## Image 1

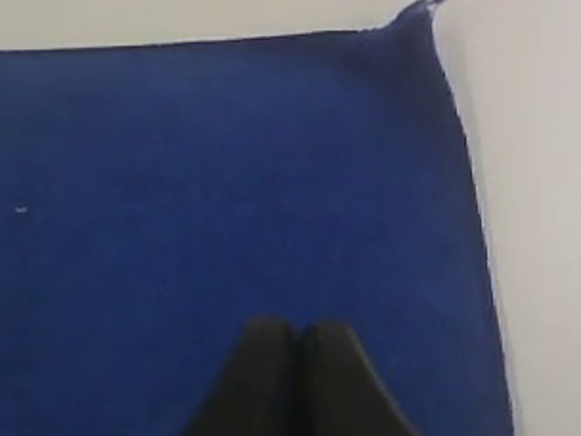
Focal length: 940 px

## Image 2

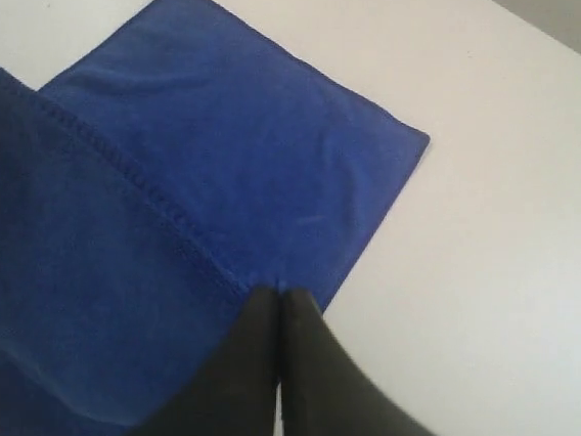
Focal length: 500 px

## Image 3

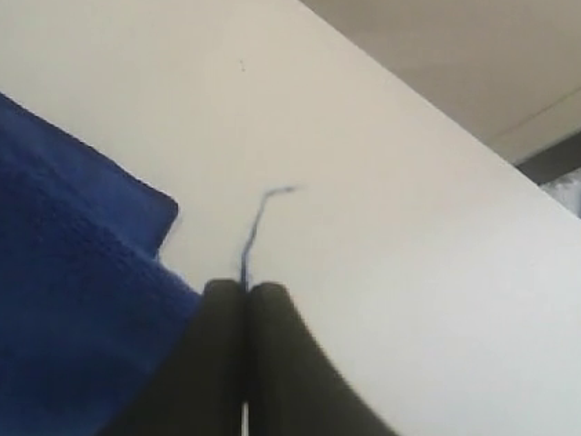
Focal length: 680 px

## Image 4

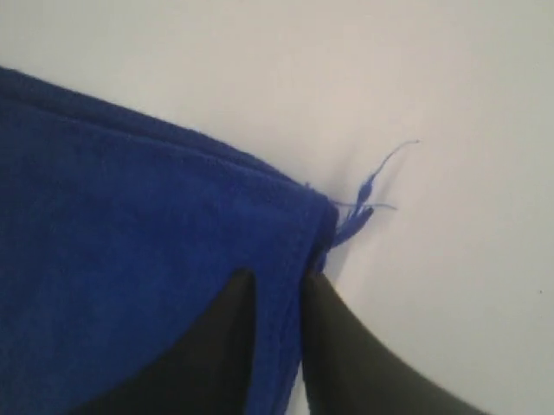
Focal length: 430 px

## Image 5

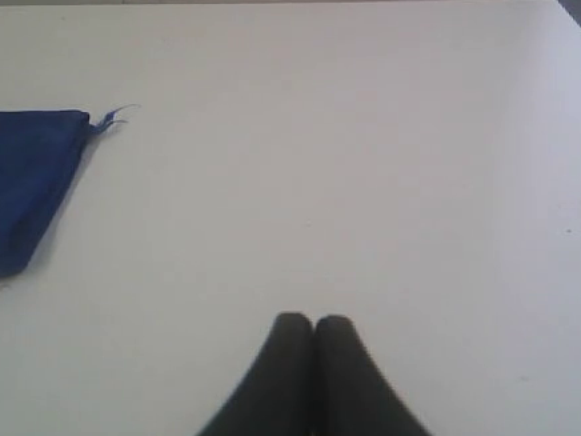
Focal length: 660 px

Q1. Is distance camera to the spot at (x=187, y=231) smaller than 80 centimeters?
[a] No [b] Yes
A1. [b] Yes

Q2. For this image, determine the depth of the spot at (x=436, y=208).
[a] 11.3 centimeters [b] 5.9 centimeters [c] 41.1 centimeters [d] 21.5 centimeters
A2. [c] 41.1 centimeters

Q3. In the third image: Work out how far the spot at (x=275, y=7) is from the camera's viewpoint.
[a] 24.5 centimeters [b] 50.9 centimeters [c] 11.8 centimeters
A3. [b] 50.9 centimeters

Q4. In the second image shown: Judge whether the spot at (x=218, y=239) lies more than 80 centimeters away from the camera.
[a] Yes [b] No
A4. [b] No

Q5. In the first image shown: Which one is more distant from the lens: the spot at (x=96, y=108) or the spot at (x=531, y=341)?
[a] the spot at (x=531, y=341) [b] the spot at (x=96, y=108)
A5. [b] the spot at (x=96, y=108)

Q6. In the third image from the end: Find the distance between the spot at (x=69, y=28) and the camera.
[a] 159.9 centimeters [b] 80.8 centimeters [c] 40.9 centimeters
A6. [c] 40.9 centimeters

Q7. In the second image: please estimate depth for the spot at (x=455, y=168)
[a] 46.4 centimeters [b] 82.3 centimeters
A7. [a] 46.4 centimeters

